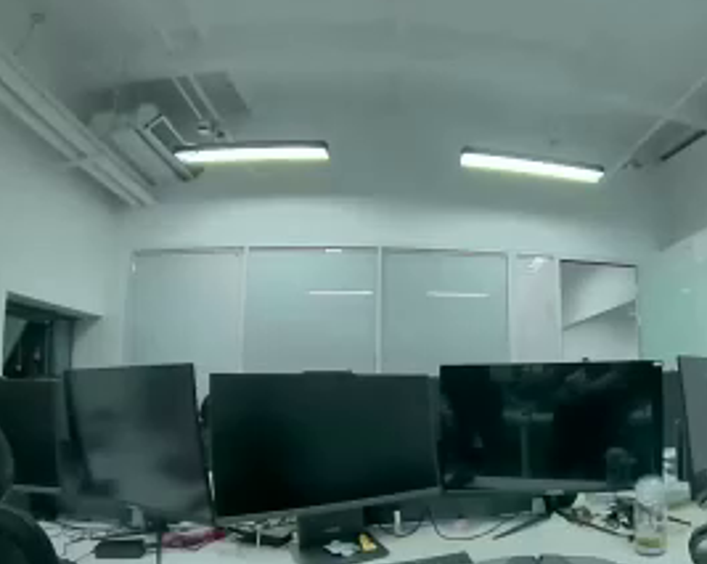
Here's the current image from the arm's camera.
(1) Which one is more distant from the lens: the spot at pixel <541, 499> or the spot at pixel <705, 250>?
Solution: It's the spot at pixel <705, 250>.
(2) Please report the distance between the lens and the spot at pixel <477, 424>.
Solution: I'd estimate 0.98 meters.
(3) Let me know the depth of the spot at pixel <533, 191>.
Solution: 3.76 meters from the camera.
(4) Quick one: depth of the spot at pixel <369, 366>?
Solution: Close to 3.56 meters.
